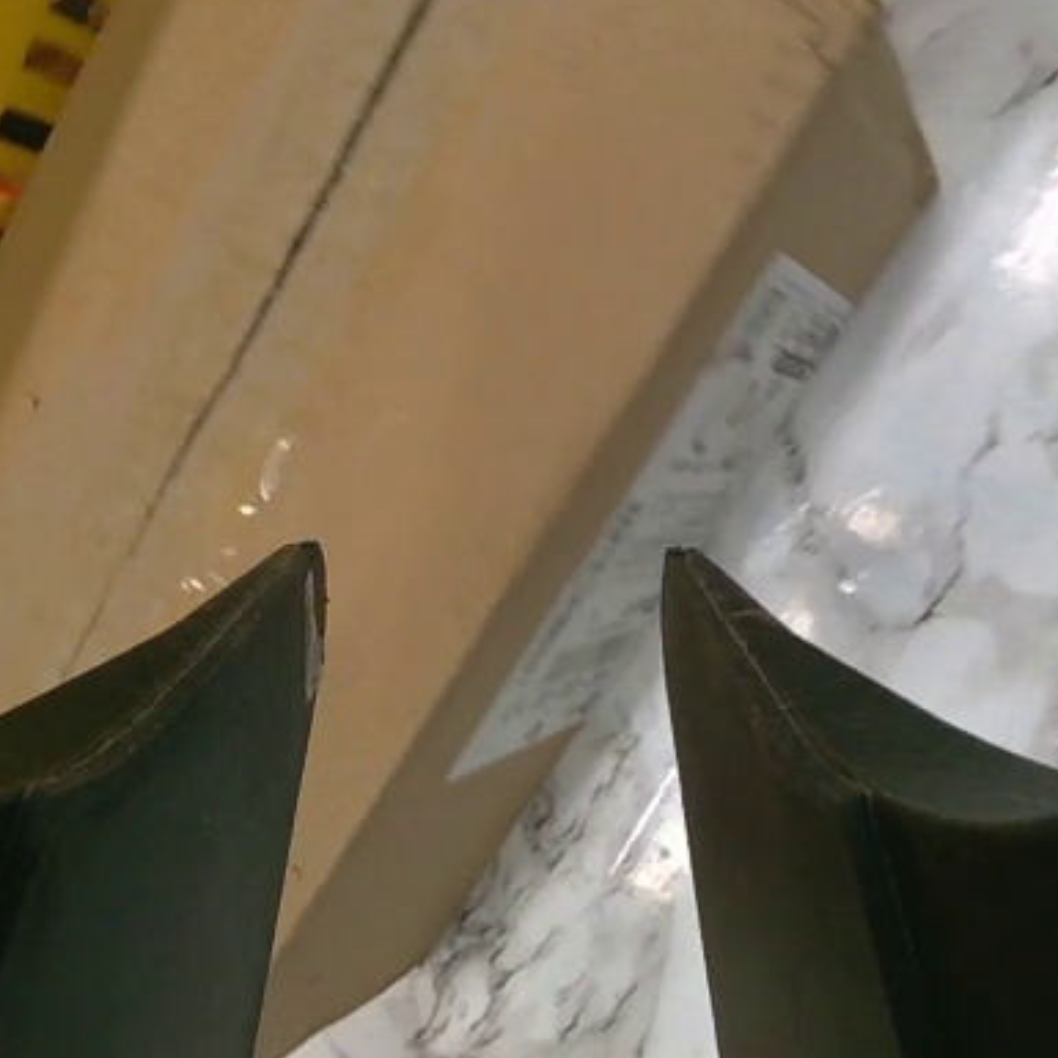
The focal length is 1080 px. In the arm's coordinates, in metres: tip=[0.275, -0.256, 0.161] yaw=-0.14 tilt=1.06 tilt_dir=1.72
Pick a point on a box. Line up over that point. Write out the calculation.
Box: at (468, 141)
Spot straight below the gripper: (763, 567)
Offset right in the picture ≈ -0.025 m
Offset up in the picture ≈ 0.080 m
Picture right, in the arm's axes = (cos(yaw), sin(yaw)) = (cos(-0.14), sin(-0.14)) = (0.990, -0.140)
Picture up, in the arm's axes = (-sin(yaw), cos(yaw)) = (0.140, 0.990)
Move = offset right × picture right + offset up × picture up = -0.025 × (0.990, -0.140) + 0.080 × (0.140, 0.990) = (-0.014, 0.083) m
Goal = tip + move = (0.275, -0.256) + (-0.014, 0.083) = (0.261, -0.173) m
Length of the move = √((-0.014)² + 0.083²) = 0.084 m
Already lined up (within 0.02 m)? 0.084 ≥ 0.02, so no
